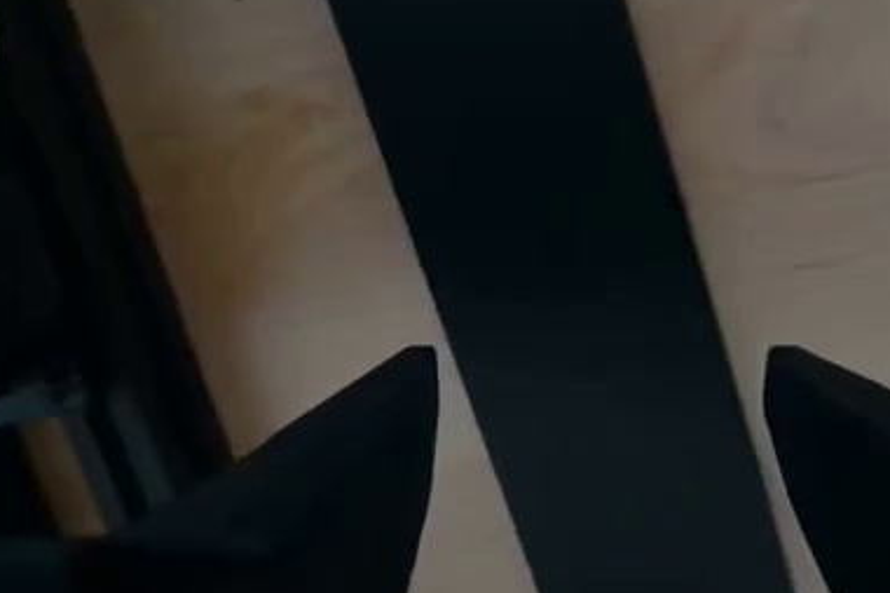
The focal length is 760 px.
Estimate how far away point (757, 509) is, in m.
0.155
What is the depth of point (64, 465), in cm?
17.0
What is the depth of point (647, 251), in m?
0.145
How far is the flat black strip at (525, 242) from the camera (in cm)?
14.9
